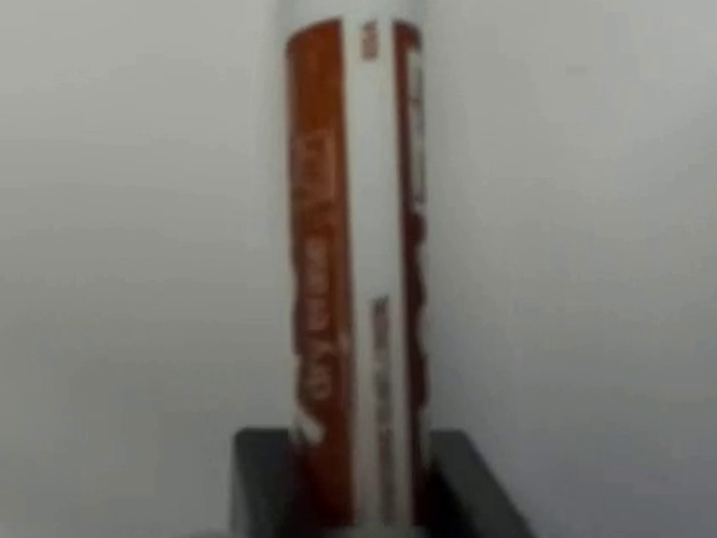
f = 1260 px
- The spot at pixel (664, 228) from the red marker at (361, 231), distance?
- The distance of the spot at pixel (664, 228) from the red marker at (361, 231) is about 6.6 centimeters.
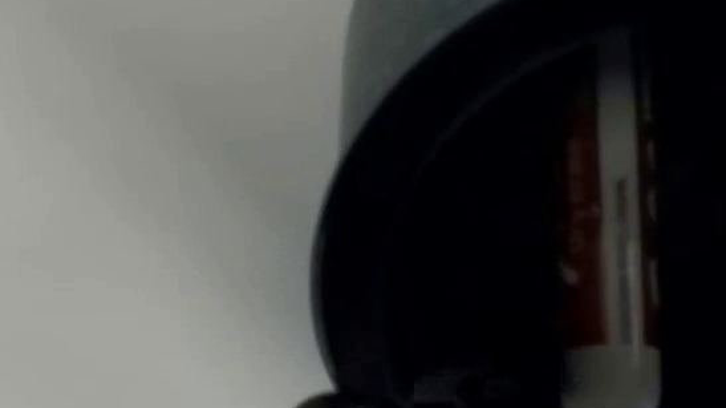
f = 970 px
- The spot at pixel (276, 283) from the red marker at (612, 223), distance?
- The distance of the spot at pixel (276, 283) from the red marker at (612, 223) is about 11.3 centimeters.
